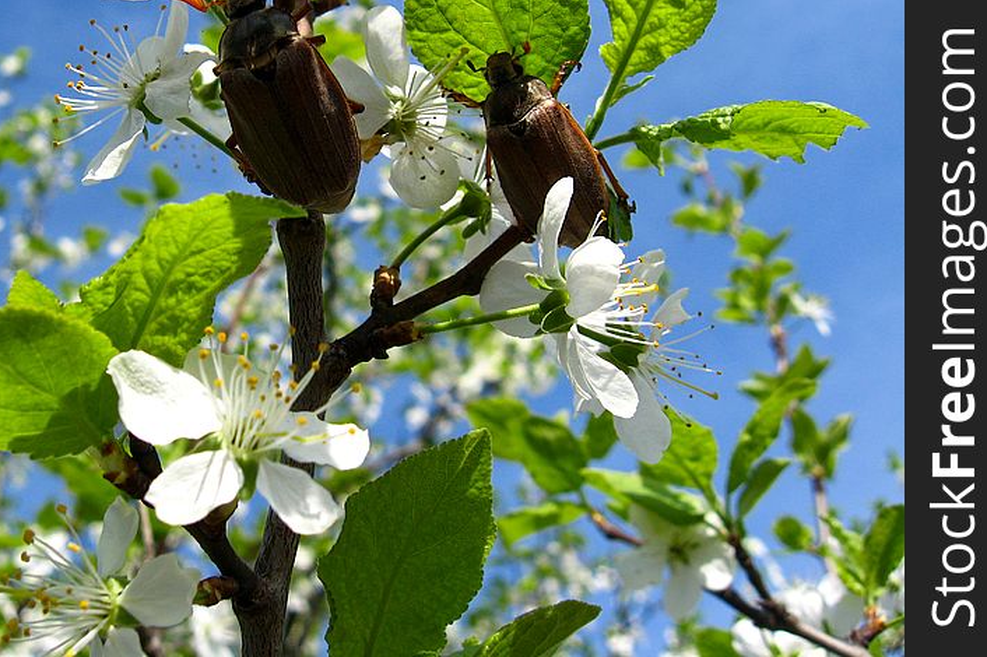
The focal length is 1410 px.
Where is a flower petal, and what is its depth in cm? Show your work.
Pixel: (161, 399)
Opposite edges: (108, 364), (213, 431)
Size in the image = √((213 − 108)² + (431 − 364)²) = 125 px
Actual size ≈ 1.2 cm
Distance from the camera = focal length × actual size / size in the image = 1410 × 1.2 / 125 = 13.5 cm
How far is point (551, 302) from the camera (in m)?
0.148
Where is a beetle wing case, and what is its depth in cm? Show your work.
Pixel: (295, 126)
Opposite edges: (264, 49), (336, 211)
Size in the image = √((336 − 264)² + (211 − 49)²) = 177 px
Actual size ≈ 1.8 cm
Distance from the camera = focal length × actual size / size in the image = 1410 × 1.8 / 177 = 14.3 cm
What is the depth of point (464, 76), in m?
0.156
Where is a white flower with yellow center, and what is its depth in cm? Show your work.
Pixel: (597, 325)
Opposite edges: (538, 224), (670, 436)
Size in the image = √((670 − 538)² + (436 − 224)²) = 250 px
Actual size ≈ 2.7 cm
Distance from the camera = focal length × actual size / size in the image = 1410 × 2.7 / 250 = 15.2 cm
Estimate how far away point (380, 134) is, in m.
0.159
